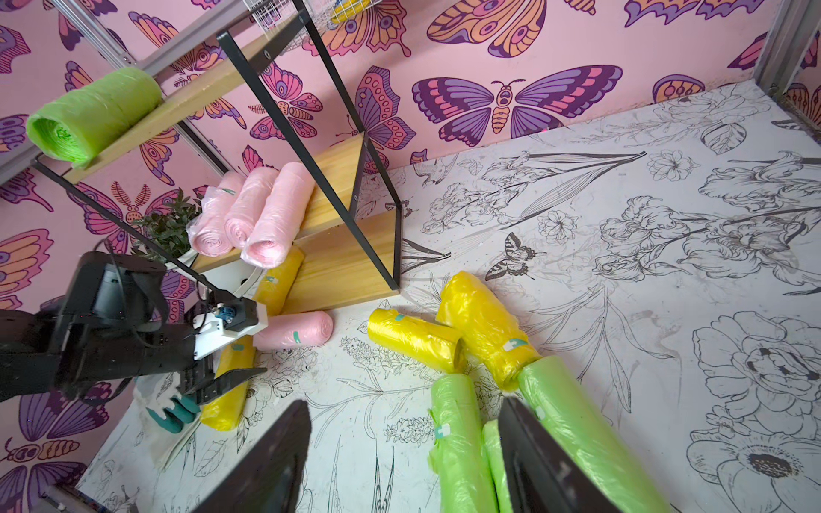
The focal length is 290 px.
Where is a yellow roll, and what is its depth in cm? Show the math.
Pixel: (471, 311)
Endpoints: (445, 286), (522, 368)
Apparent span = √((522 − 445)² + (368 − 286)²) = 112 px
True span ≈ 12.8 cm
Depth = focal length × true span / apparent span = 290 × 12.8 / 112 = 33.1 cm
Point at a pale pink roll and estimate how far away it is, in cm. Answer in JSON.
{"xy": [295, 330], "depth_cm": 47.3}
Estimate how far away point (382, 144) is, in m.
0.722
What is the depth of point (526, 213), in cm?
47.8
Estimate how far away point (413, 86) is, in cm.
61.1
